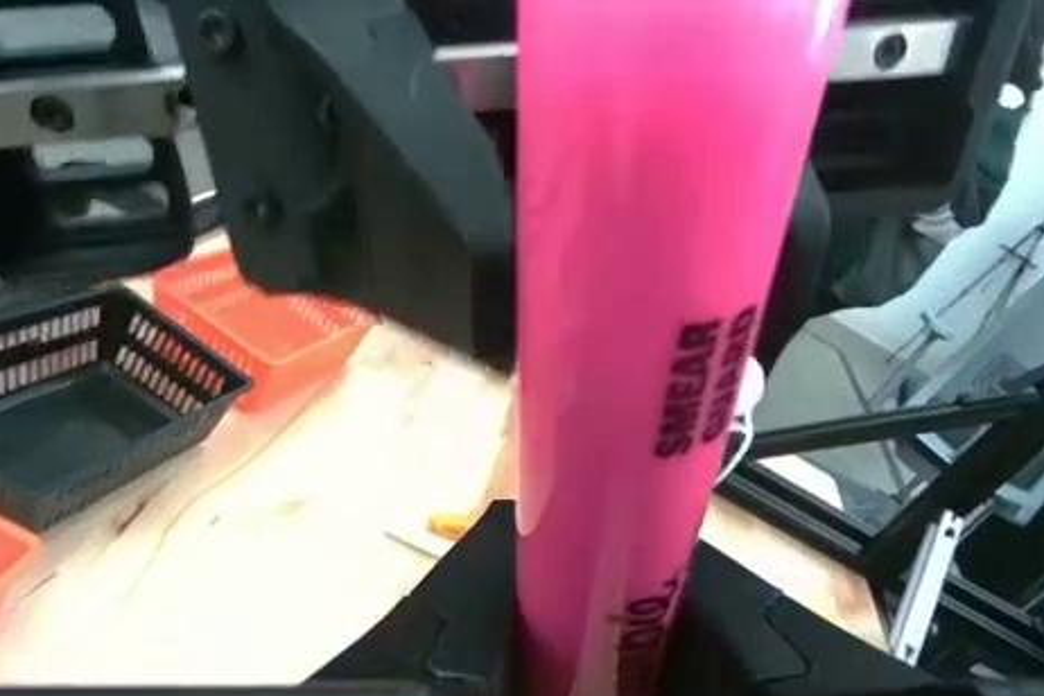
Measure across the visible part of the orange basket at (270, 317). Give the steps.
Real span ≈ 12.6 cm
Opposite edges: (218, 251), (322, 384)
Apparent span = √((322 - 218)² + (384 - 251)²) = 169 px
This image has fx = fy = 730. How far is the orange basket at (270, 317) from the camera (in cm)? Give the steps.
Depth = focal length · real span / apparent span = 730 · 12.6 / 169 = 54.4 cm
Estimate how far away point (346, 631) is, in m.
0.407
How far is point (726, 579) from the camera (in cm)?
7.9
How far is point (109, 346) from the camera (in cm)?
46.5
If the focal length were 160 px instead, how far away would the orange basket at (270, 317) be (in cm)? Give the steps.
Depth = focal length · real span / apparent span = 160 · 12.6 / 169 = 11.9 cm
